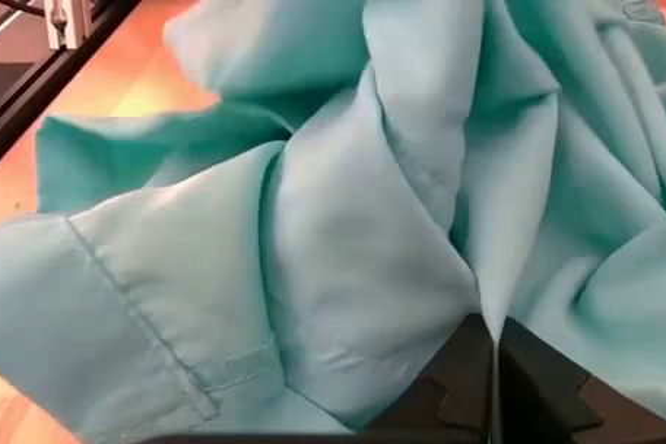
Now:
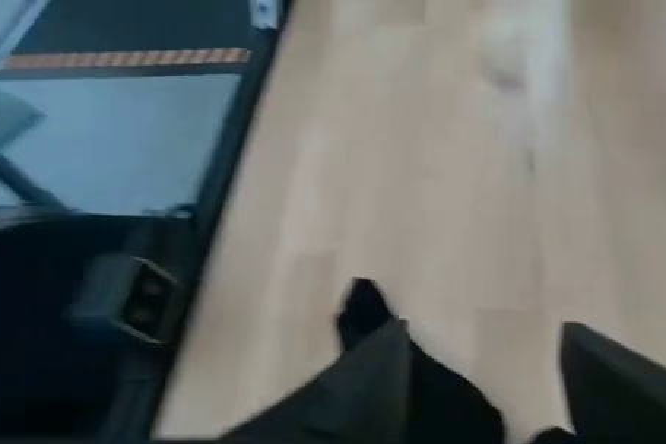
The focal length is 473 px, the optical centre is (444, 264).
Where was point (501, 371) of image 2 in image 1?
out of view
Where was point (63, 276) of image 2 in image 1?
out of view
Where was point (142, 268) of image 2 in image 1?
out of view
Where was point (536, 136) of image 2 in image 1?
hidden
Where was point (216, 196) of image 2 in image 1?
out of view
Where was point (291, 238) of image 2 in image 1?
out of view
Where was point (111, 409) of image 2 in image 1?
out of view
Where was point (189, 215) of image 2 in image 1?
out of view
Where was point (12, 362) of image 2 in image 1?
out of view
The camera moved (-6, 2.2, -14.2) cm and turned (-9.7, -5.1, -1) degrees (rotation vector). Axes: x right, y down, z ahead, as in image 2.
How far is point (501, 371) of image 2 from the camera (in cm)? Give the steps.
Same point in image 1: out of view, so can't triangulate
Depth by eye ≈ 28.2 cm
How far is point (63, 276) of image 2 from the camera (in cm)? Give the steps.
Same point in image 1: out of view, so can't triangulate
Depth by eye ≈ 31.7 cm
